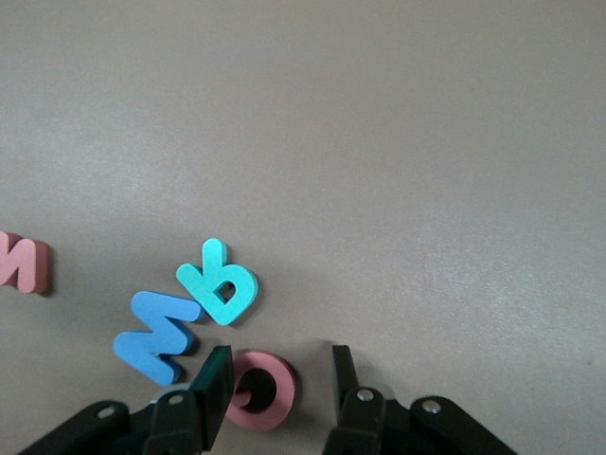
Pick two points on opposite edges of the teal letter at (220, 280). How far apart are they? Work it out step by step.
Real size ≈ 2.4 cm
Endpoints: (198, 303), (237, 264)
Size in the image = √((237 − 198)² + (303 − 264)²) = 55 px
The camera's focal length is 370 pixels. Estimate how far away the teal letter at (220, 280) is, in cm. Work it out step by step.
Depth = focal length × real size ÷ size in the image = 370 × 2.4 ÷ 55 = 16.1 cm
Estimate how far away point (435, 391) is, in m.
0.160
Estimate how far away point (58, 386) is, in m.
0.168
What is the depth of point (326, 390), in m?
0.162
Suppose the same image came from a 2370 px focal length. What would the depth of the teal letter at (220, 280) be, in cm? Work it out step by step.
Depth = focal length × real size ÷ size in the image = 2370 × 2.4 ÷ 55 = 103.4 cm
